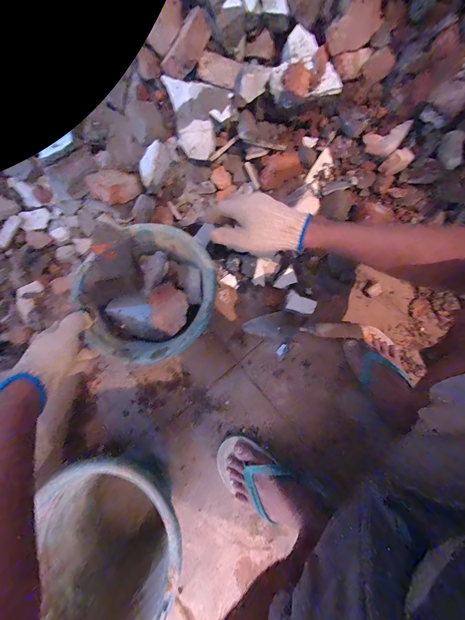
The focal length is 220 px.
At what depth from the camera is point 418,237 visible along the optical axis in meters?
0.569

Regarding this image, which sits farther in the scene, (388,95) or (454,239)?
(454,239)

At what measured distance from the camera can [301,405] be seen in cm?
54.2

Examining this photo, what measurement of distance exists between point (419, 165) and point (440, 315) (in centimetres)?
35.9

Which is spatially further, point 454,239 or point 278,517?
point 454,239

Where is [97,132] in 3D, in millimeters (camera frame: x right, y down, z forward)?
(-327, -430, 512)

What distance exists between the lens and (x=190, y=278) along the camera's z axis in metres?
0.460

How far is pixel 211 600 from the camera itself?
19.00 inches

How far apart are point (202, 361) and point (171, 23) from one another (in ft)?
2.235

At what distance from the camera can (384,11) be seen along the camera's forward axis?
37.3 cm

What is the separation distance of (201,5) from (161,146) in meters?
0.223

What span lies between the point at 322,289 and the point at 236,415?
376mm

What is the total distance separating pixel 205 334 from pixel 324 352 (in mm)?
293

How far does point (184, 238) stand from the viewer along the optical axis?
435 millimetres

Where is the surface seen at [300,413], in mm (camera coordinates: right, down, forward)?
(155, 238, 536)

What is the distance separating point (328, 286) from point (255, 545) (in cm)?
59.9

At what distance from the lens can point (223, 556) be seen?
49.9 cm

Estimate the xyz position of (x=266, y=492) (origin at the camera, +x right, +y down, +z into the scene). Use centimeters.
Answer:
(6.8, 36.8, 47.5)

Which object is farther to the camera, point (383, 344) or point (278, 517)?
point (383, 344)

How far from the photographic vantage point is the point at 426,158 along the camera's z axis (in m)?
0.503

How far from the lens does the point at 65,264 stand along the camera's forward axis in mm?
541
